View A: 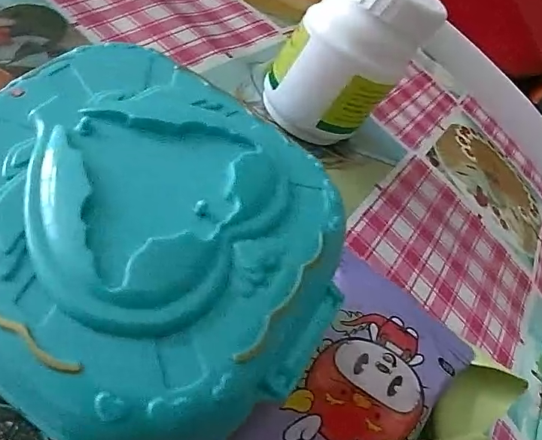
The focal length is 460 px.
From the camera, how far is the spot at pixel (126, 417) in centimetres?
5.7 cm, roughly.
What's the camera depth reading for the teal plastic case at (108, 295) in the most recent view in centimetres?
Close to 6.3 cm.
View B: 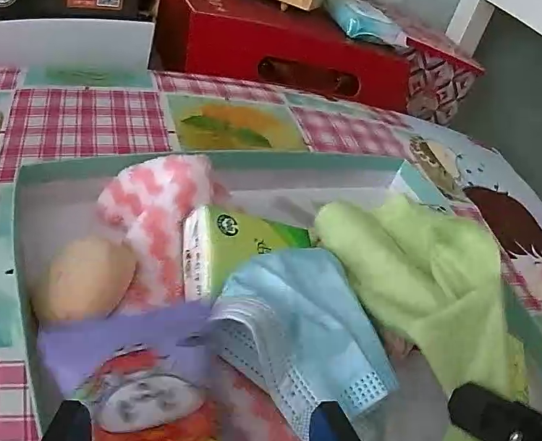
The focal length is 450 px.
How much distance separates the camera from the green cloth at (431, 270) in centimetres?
Its depth is about 20.2 cm.
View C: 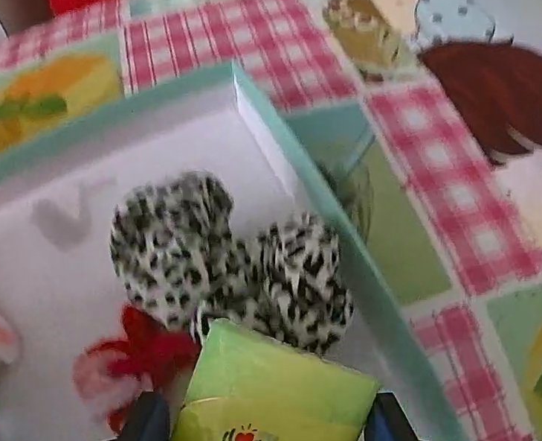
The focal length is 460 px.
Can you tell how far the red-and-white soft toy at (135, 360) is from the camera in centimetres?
Around 15.0 cm.
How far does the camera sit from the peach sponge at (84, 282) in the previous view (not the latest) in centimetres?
About 16.8 cm.
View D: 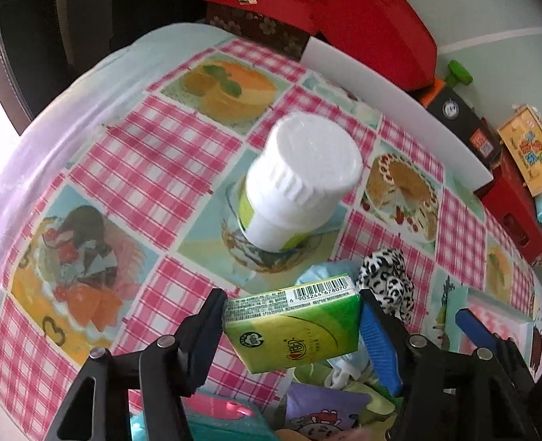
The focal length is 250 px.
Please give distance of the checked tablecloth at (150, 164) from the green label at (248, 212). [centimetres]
Roughly 10.8 cm.
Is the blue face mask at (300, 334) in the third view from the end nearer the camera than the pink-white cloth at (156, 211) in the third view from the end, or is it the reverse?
The blue face mask is in front.
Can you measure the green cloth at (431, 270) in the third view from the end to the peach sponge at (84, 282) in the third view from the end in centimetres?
Roughly 15.6 cm in a straight line.
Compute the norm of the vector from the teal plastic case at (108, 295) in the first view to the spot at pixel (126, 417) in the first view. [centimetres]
I'd say 1.8 cm.
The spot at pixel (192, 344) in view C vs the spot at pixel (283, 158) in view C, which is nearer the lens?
The spot at pixel (192, 344) in view C is nearer the lens.
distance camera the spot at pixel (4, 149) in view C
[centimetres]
Close to 24.4 cm.
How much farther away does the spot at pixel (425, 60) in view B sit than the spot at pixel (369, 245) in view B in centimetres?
45.6 cm farther.
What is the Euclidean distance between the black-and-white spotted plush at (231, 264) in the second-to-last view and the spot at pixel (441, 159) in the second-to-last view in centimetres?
They're about 12.5 cm apart.
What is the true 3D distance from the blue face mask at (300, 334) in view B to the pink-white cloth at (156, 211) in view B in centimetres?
My estimate is 8.8 cm.
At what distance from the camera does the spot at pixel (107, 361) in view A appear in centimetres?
It's roughly 6.0 cm from the lens.
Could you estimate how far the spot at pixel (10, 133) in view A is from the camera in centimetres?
Close to 7.5 cm.
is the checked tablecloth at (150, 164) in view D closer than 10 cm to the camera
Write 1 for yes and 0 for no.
0
